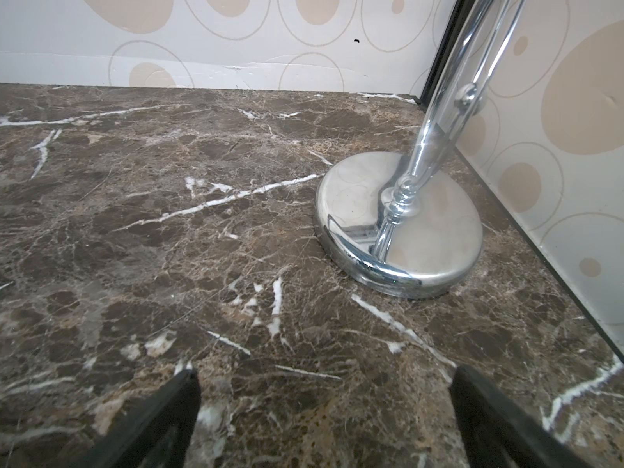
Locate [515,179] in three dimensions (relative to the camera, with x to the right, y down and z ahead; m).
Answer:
(0.262, -0.065, 0.323)

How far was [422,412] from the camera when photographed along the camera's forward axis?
149mm

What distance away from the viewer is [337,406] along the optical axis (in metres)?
0.148

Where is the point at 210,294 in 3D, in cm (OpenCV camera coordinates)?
(-6.9, 3.8, 18.2)

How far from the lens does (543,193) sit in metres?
0.290

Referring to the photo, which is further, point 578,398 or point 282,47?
point 282,47

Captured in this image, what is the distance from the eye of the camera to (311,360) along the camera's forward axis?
16.2 centimetres

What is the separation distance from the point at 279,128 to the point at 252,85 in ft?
0.446

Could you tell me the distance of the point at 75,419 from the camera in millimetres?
138

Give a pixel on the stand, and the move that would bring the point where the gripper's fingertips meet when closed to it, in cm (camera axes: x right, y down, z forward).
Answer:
(430, 243), offset (8.7, -4.3, 10.3)

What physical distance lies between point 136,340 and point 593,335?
31.6 cm

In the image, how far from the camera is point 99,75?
361 millimetres

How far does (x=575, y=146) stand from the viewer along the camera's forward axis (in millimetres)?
255

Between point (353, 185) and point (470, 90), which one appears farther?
point (353, 185)

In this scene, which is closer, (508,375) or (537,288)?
(508,375)

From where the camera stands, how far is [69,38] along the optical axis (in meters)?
0.333

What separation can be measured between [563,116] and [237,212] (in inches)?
13.68

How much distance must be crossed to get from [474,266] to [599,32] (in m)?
0.249

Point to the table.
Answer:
(122,250)
